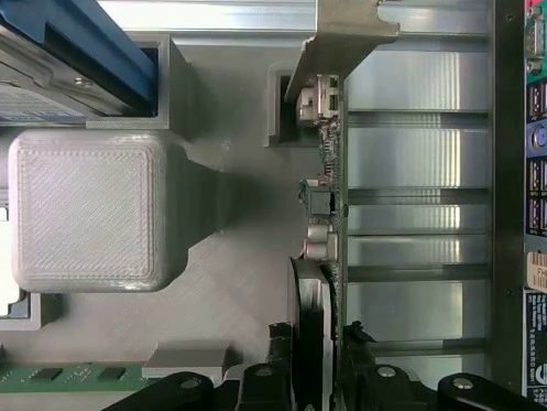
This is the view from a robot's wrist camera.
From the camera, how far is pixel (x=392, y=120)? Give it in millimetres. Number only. 219
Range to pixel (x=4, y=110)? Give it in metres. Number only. 0.171
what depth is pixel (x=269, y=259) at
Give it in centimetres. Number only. 21.7
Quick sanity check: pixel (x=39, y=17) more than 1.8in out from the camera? yes
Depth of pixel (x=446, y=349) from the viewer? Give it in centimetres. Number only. 22.2
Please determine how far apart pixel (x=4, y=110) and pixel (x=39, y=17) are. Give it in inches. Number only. 3.6
